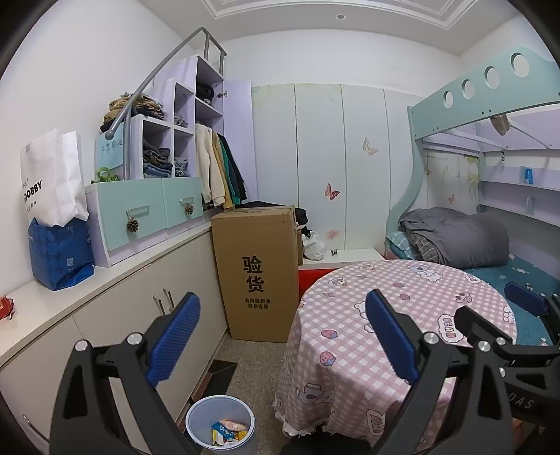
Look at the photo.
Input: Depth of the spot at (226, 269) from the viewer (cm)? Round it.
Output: Approx. 118 cm
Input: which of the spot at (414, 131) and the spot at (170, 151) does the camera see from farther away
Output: The spot at (414, 131)
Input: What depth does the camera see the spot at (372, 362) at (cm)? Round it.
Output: Approx. 28 cm
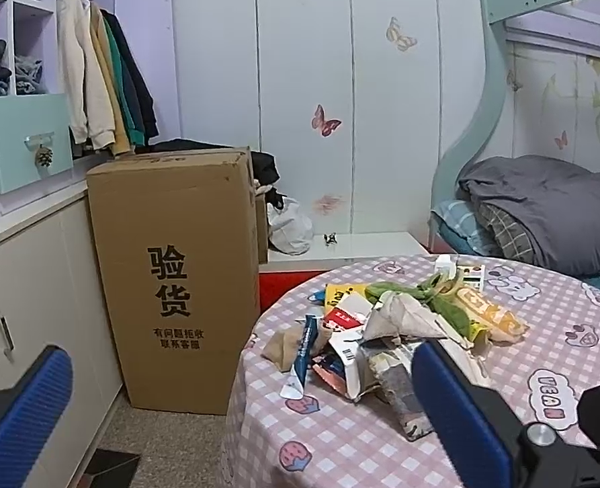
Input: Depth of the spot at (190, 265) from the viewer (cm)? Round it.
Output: Approx. 110 cm
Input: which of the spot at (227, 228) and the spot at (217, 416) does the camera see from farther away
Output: The spot at (217, 416)
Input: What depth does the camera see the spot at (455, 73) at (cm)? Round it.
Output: Approx. 162 cm
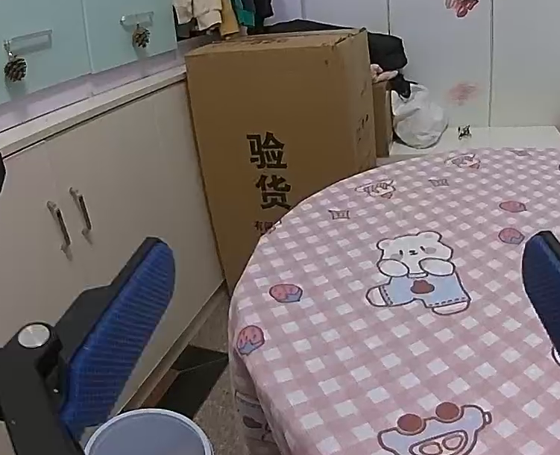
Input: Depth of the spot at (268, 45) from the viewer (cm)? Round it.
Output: Approx. 107 cm
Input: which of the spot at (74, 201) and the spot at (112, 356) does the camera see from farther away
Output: The spot at (74, 201)
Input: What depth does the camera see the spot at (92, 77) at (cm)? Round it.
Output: Approx. 101 cm
